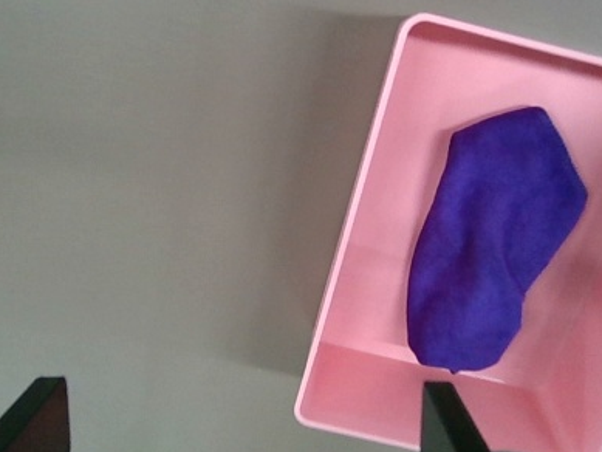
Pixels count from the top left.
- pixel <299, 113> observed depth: 47.9 centimetres
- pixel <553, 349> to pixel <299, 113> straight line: 31.5 centimetres
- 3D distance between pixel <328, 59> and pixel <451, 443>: 37.8 centimetres
